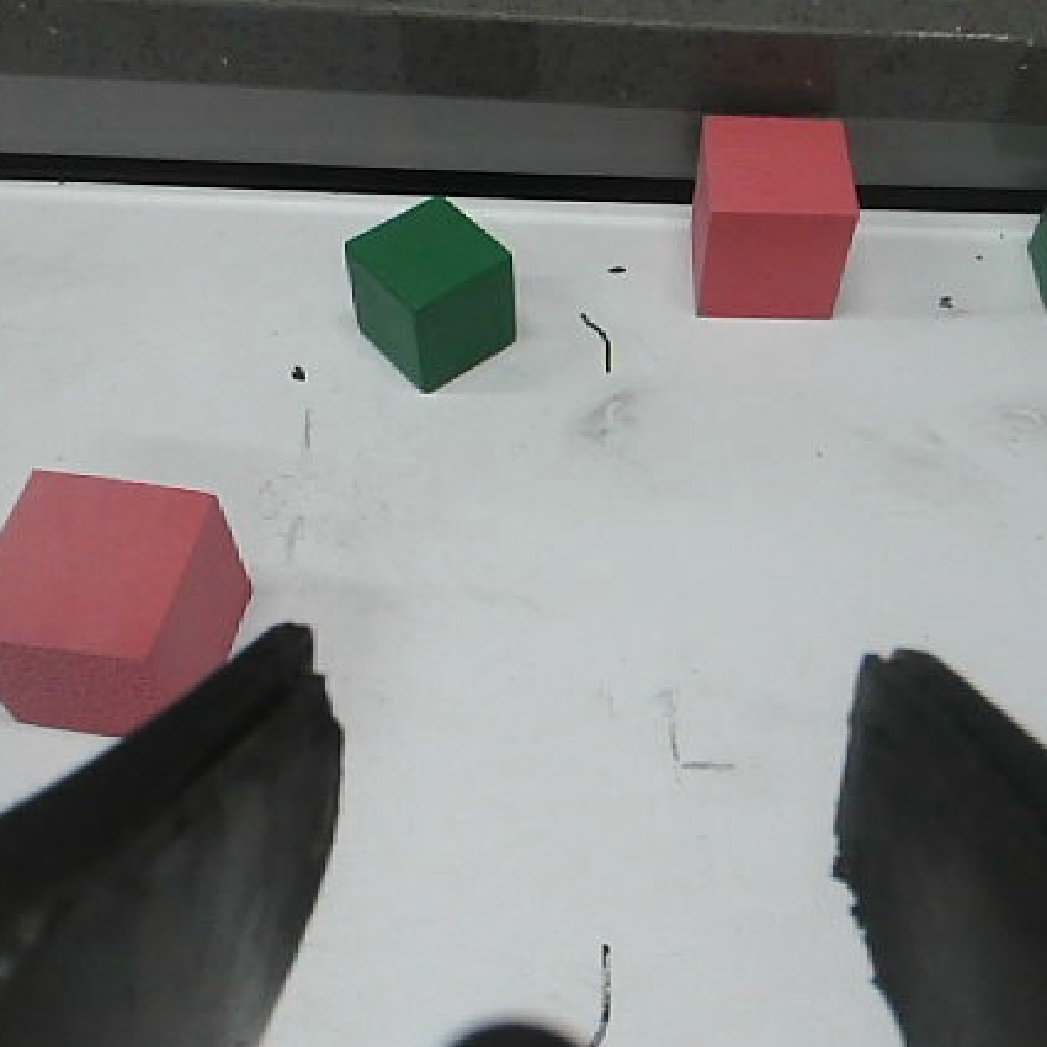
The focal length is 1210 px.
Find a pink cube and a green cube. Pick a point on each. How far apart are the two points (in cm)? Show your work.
Pink cube: pixel (94, 597), depth ≈ 35.4 cm
Green cube: pixel (429, 289), depth ≈ 45.2 cm
Gap in the image plane ≈ 13.1 cm
Depth gap = 45.2 - 35.4 = 9.8 cm
Total distance = sqrt(gap in the image plane^2 + depth gap^2) = sqrt(13.1^2 + 9.8^2) = 16.4 cm
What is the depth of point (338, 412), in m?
0.48
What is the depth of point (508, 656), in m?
0.41
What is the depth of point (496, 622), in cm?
42.2
